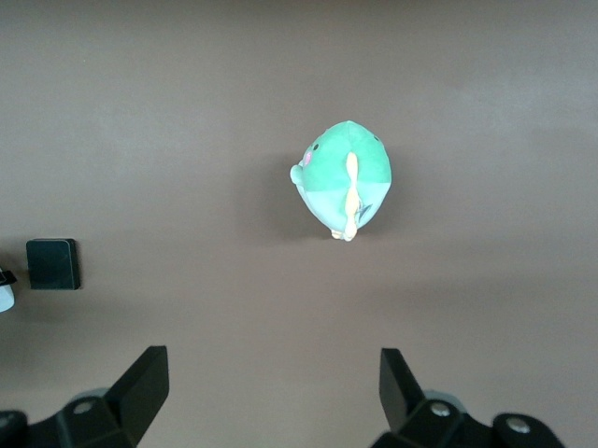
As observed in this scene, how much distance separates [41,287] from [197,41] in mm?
467

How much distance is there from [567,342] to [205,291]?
0.606m

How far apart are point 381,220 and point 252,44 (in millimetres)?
332

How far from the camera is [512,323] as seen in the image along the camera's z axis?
1.939ft

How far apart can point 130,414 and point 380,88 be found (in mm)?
534

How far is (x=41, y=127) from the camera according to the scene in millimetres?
561

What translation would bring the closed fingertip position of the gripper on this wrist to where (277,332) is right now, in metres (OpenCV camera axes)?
(-0.030, 0.119, 0.438)

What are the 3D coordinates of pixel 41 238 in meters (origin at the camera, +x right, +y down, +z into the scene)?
(-0.425, 0.021, 0.586)

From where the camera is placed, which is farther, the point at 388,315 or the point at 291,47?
the point at 388,315

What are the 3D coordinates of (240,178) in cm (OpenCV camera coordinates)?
(-9.5, -7.3, 56.7)

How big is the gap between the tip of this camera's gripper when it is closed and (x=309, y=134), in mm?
440

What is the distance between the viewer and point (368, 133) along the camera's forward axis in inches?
15.95

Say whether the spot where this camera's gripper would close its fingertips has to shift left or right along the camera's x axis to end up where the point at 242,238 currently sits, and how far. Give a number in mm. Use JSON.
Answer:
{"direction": "left", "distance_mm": 84}

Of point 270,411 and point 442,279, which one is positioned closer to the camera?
point 442,279

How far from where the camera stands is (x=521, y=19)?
525 millimetres

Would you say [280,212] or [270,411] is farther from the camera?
[270,411]

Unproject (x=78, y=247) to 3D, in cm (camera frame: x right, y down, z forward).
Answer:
(-36.6, 3.7, 58.8)

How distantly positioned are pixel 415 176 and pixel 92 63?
1.722 feet

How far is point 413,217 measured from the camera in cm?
57.0

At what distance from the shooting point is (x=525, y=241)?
22.50 inches

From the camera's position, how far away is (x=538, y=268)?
1.893 feet

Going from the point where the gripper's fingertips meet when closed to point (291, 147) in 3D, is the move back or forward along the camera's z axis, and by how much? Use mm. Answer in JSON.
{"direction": "forward", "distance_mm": 395}

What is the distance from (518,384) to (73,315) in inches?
29.94

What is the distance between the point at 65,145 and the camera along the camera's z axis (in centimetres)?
56.5

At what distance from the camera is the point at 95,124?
0.559 meters
